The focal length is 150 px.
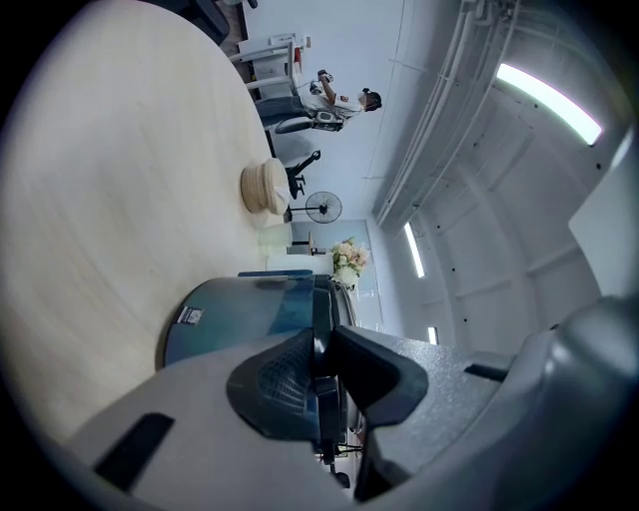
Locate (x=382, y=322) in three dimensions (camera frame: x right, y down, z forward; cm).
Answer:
(156.4, 175.9, 340.2)

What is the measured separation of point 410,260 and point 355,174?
2802 mm

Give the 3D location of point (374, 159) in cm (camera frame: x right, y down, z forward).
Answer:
(124.0, -213.1, 298.8)

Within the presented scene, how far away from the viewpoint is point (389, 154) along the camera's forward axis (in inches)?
112.71

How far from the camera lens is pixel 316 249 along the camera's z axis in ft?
10.185

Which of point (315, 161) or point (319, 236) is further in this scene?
point (319, 236)

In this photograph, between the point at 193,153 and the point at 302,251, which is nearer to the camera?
the point at 193,153

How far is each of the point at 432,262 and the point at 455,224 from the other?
1080 millimetres

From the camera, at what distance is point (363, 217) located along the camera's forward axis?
184.93 inches

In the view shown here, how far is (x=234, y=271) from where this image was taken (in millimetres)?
303

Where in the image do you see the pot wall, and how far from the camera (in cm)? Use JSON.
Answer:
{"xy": [240, 314], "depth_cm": 12.8}

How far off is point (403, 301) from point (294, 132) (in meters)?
4.655

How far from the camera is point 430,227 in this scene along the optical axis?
3.221m

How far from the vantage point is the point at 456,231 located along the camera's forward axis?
259.2 cm

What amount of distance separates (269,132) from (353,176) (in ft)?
7.019

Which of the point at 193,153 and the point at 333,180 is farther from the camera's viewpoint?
the point at 333,180

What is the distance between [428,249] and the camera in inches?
131.68

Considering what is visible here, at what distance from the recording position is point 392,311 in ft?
11.481
